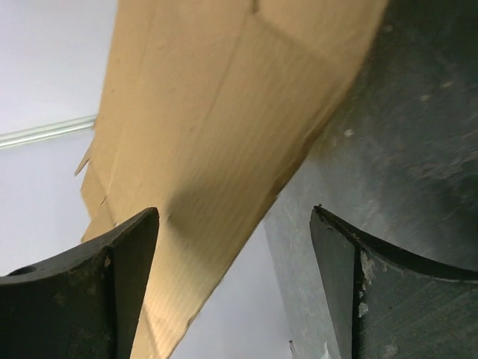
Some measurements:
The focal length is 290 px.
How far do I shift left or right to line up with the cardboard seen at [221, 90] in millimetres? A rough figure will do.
4 mm left.

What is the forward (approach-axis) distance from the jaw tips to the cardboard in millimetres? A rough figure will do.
24 mm.

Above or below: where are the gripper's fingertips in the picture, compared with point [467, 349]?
Above.

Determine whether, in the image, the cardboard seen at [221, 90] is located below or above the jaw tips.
Above.

